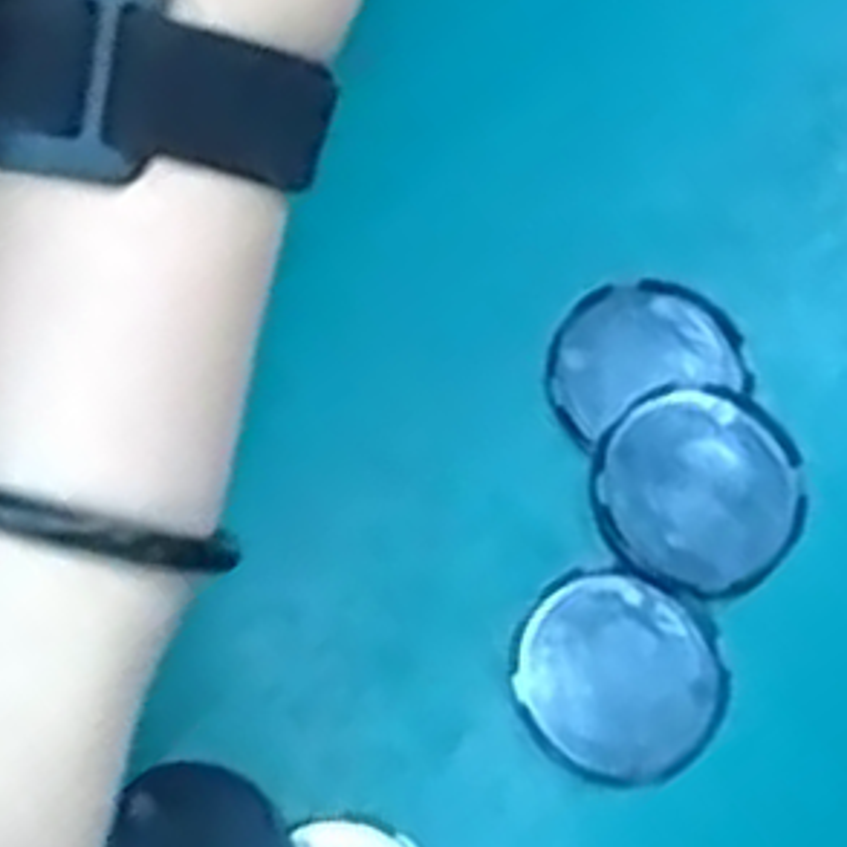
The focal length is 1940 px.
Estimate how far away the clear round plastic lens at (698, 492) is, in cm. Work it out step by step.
Edges: (589, 492), (806, 492)
Real size ≈ 5.4 cm
Size in the image = 806 - 589 = 217 px
Distance from the camera = focal length · real size / size in the image = 1940 · 5.4 / 217 = 48.3 cm
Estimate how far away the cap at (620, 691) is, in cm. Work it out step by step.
Edges: (510, 677), (729, 677)
Real size ≈ 5.3 cm
Size in the image = 729 - 510 = 219 px
Distance from the camera = focal length · real size / size in the image = 1940 · 5.3 / 219 = 46.9 cm
